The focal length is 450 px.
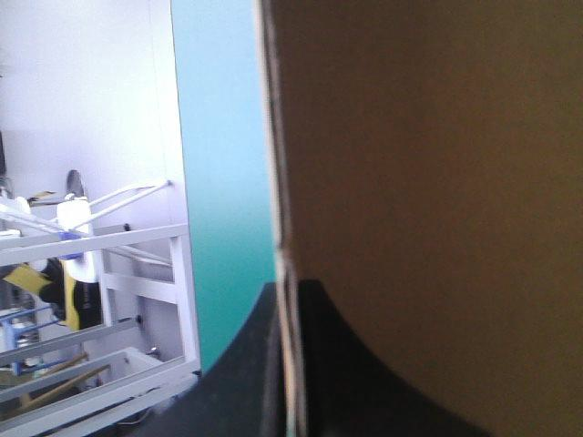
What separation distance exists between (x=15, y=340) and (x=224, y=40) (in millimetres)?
3550

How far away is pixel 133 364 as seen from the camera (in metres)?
2.95

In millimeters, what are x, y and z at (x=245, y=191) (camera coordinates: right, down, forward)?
(-43, -5, 454)

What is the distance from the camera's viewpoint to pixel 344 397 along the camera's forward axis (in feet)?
0.22

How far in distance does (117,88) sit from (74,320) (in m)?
1.59

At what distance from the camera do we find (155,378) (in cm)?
249.9

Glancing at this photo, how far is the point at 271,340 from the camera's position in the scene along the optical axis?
86 millimetres

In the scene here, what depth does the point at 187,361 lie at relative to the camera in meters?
2.36

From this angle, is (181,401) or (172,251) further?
(172,251)

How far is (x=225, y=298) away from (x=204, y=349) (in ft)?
0.29

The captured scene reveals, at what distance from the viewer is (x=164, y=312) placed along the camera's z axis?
2.60 m

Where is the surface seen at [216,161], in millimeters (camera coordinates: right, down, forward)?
(-76, -37, 480)

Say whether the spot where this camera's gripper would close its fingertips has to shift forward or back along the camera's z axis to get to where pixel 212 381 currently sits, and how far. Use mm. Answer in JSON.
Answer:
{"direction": "back", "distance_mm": 46}

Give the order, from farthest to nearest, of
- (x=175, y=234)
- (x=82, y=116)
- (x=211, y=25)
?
1. (x=82, y=116)
2. (x=175, y=234)
3. (x=211, y=25)

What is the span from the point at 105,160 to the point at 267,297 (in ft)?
10.16

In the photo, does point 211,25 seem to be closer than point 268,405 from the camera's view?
No

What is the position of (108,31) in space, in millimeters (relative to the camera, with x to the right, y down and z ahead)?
(-1097, -1012, 2787)

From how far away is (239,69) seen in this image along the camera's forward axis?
0.43m

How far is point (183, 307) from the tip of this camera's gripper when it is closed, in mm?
2341

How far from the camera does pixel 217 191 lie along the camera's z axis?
0.49 meters

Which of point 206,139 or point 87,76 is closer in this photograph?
point 206,139

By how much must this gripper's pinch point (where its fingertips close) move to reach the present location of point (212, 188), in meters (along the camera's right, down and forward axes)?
(-0.084, -0.040, 0.373)

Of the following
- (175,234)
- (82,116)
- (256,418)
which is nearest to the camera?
(256,418)

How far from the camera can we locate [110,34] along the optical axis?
2.77 meters

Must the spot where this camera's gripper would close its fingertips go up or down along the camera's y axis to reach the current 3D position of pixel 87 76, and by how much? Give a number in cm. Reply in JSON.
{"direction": "up", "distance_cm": 84.0}

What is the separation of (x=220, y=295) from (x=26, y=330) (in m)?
3.38

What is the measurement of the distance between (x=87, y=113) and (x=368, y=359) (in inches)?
132.45
